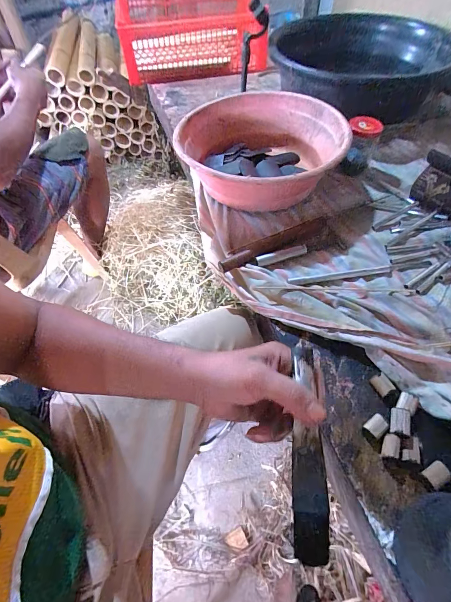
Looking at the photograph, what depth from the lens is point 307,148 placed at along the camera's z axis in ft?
2.165

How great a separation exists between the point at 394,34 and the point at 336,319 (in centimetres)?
77.8

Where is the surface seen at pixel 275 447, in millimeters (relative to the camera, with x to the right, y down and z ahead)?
(136, 400, 848)

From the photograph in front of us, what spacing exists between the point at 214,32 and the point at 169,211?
52.7 centimetres

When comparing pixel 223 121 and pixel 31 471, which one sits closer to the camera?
pixel 31 471

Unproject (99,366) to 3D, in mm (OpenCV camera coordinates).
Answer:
(-133, 69, 326)

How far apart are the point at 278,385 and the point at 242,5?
106.0 centimetres

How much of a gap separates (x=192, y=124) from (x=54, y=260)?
90.9 centimetres

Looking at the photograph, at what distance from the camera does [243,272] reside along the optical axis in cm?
51.3

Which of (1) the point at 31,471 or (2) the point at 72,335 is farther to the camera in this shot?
(2) the point at 72,335

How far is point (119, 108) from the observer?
4.164 feet

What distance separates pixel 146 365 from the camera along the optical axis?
310 mm

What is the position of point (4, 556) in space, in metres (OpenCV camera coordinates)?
(-0.162, 0.187, 0.227)

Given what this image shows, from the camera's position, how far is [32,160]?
0.754 metres

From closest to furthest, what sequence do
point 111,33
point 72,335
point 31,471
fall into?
1. point 31,471
2. point 72,335
3. point 111,33

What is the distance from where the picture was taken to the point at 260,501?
2.570 feet

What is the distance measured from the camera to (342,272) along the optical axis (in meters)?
0.505

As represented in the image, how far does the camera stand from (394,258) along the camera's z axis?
0.520 m

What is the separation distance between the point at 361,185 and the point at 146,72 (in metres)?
0.743

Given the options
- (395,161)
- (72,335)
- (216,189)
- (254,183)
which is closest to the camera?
(72,335)

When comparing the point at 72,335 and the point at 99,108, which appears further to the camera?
the point at 99,108

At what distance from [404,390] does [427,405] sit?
0.093 ft

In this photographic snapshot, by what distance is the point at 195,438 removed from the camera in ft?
1.579
